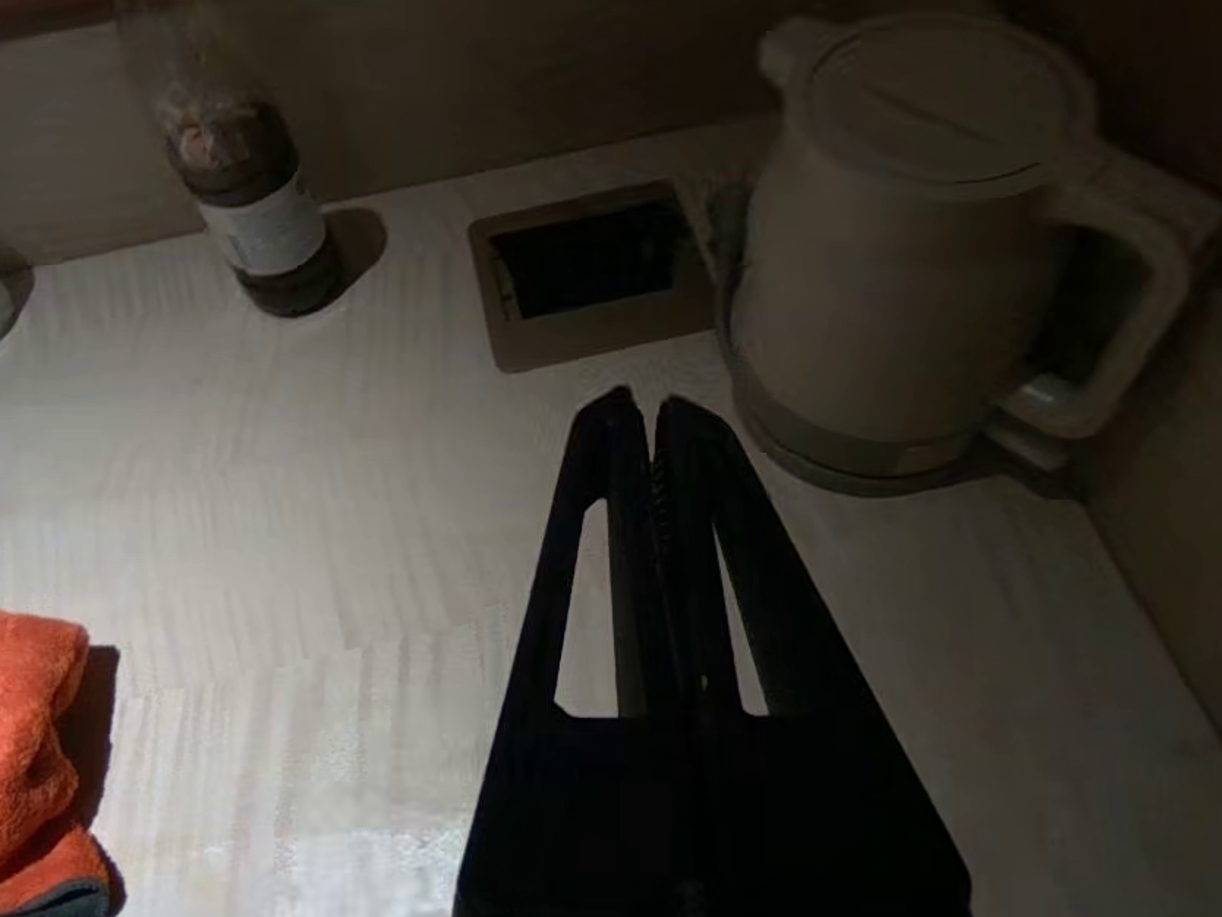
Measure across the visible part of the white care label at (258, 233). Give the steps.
Real size ≈ 6.1 cm
Edges: (217, 246), (321, 214)
Size in pixels = √((321 − 217)² + (246 − 214)²) = 109 px
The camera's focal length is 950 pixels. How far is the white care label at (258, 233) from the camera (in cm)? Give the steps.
Distance = focal length × real size / size in pixels = 950 × 6.1 / 109 = 53.2 cm
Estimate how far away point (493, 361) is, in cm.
55.5
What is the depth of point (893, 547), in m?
0.47
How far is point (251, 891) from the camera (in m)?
0.41
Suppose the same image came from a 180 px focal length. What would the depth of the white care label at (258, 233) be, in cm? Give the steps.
Distance = focal length × real size / size in pixels = 180 × 6.1 / 109 = 10.1 cm
